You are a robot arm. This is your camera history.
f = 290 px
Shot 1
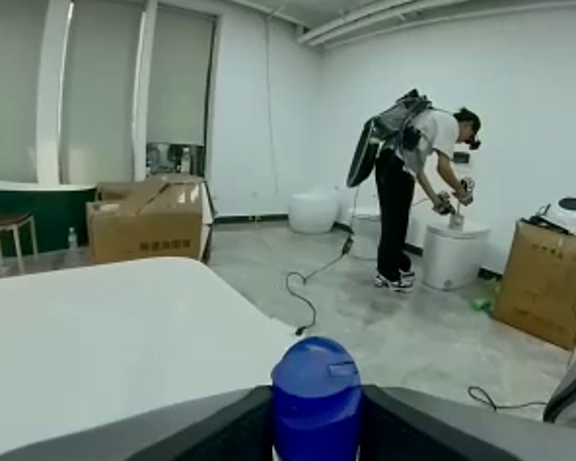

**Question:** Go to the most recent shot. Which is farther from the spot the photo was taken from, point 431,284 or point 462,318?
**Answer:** point 431,284

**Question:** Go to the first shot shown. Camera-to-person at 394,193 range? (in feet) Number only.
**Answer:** 6.4

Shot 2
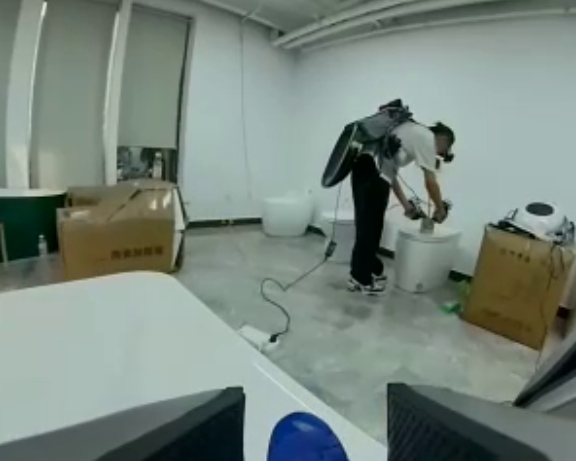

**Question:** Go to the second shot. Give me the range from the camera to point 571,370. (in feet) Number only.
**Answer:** 0.3

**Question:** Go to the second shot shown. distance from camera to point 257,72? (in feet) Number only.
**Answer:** 11.9

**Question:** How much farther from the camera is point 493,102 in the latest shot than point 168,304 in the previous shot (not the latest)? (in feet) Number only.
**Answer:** 5.0

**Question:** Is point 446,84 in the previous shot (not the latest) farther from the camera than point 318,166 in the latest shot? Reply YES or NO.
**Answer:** NO

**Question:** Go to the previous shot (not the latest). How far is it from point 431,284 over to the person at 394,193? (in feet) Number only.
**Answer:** 2.8

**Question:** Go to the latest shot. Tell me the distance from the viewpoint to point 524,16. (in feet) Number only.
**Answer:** 5.7

